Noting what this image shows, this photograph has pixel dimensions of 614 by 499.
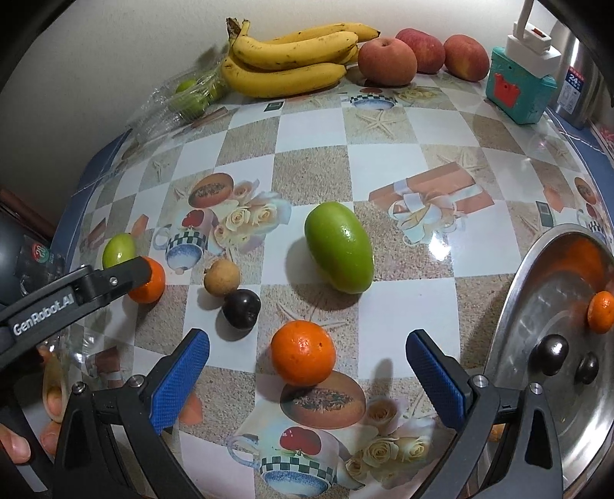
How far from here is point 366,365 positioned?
0.130 metres

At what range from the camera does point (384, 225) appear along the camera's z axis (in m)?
0.158

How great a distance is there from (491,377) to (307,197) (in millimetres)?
175

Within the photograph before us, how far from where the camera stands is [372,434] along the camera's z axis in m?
0.113

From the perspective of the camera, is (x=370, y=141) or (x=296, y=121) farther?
(x=296, y=121)

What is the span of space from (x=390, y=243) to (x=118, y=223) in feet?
1.065

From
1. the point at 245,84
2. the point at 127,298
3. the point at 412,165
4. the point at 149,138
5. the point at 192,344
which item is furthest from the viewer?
the point at 149,138

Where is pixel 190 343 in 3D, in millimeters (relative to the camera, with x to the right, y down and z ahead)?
(-51, 36, 92)

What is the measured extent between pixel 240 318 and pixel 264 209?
9.0 cm

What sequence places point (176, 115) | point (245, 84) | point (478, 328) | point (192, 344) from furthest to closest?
point (176, 115)
point (245, 84)
point (478, 328)
point (192, 344)

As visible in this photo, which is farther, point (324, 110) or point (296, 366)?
point (324, 110)

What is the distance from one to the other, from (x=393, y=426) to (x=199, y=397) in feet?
0.452

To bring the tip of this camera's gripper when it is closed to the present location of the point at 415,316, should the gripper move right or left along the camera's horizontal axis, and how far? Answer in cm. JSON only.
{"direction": "right", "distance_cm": 6.7}

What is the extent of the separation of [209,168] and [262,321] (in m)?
0.171

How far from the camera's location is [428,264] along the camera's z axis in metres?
0.142

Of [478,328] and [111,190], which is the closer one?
[478,328]

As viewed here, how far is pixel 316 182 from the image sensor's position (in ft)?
0.601

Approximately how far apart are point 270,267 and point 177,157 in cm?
21.1

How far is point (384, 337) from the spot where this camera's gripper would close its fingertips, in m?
0.048

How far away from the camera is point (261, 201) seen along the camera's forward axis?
0.619 ft

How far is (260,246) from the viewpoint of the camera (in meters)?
0.175

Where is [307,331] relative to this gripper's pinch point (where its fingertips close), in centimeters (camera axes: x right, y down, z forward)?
(0.0, -0.1, -1.1)

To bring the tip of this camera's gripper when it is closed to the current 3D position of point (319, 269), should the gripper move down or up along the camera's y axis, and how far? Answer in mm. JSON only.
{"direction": "up", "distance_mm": 33}

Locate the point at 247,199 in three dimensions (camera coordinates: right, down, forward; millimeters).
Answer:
(-51, -56, 194)

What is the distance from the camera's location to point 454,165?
0.160 meters

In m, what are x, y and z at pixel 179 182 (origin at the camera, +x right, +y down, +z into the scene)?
(-0.144, -0.093, 0.227)

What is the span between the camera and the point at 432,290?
13.6 centimetres
